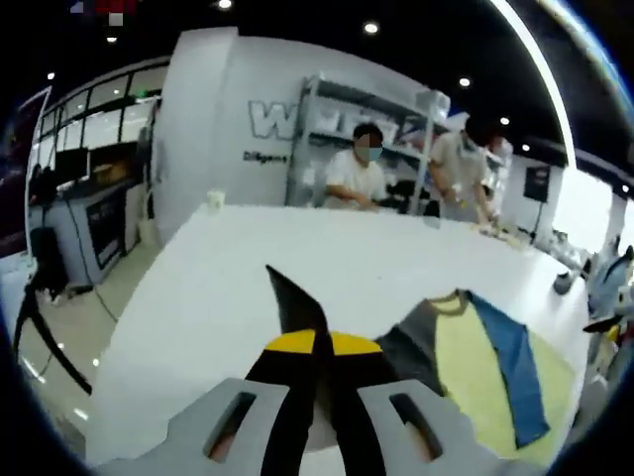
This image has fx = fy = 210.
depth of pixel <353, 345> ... 9.2 centimeters
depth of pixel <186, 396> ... 9.2 centimeters
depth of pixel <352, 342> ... 9.6 centimeters
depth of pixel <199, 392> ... 10.1 centimeters
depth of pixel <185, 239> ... 24.2 centimeters
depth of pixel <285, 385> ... 6.2 centimeters
